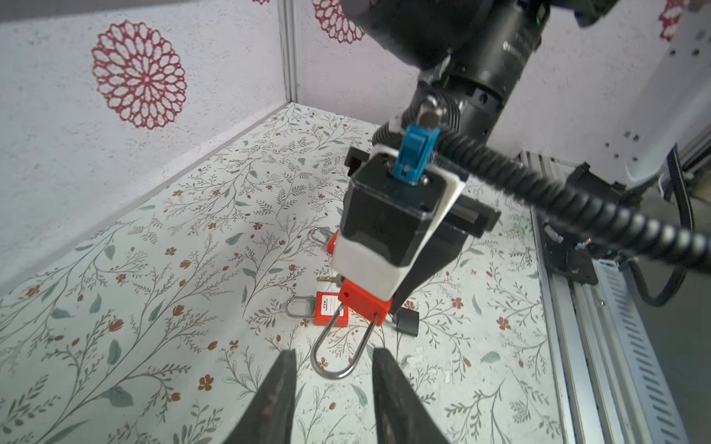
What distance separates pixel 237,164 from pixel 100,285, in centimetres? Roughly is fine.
Between pixel 237,164 and pixel 100,285, the distance is 33 centimetres.
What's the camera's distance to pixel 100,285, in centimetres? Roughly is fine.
In this image, the depth of pixel 100,285 is roughly 36 centimetres.
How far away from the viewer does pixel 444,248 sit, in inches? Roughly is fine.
The range from the camera to pixel 444,248 is 6 inches.
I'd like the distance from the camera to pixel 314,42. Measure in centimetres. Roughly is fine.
The range from the camera to pixel 314,42 is 76 centimetres.
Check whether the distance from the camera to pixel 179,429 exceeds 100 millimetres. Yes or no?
yes
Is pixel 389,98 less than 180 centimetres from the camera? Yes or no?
yes
